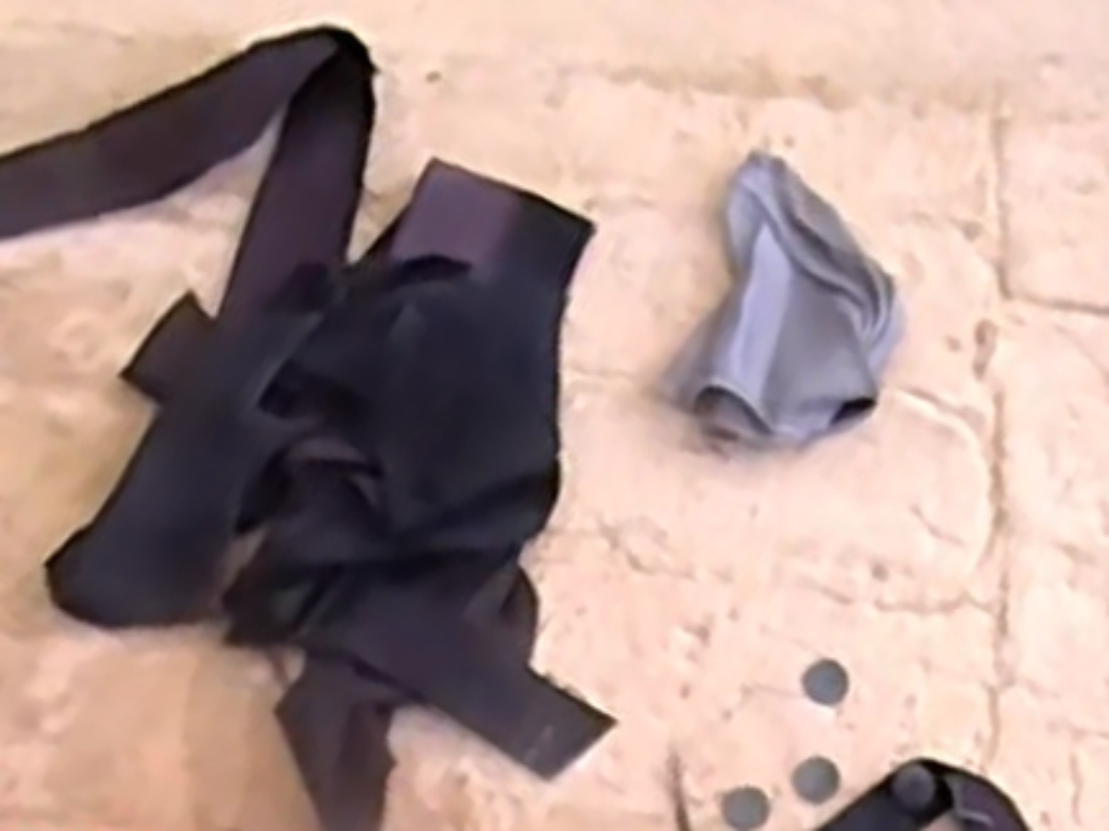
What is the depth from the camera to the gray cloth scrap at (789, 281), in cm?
96.2
